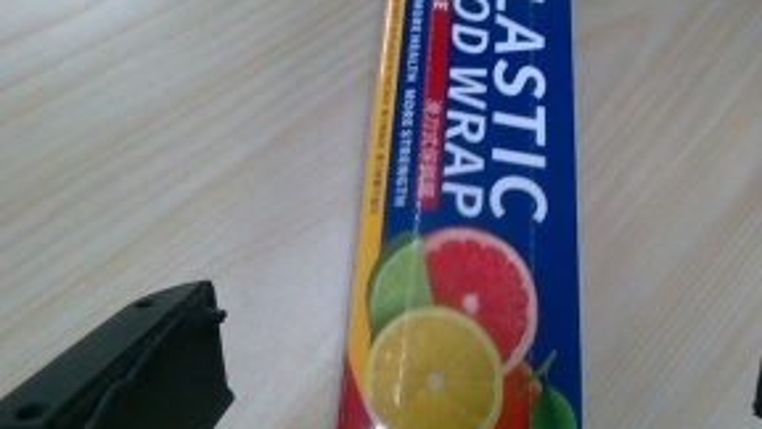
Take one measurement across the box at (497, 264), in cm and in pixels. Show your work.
Physical span ~ 5.0 cm
Edge pixels: (355, 264), (575, 264)
Span in pixels = 575 - 355 = 220 px
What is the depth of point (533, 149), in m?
0.14
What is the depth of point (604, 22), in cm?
23.1
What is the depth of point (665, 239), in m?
0.20
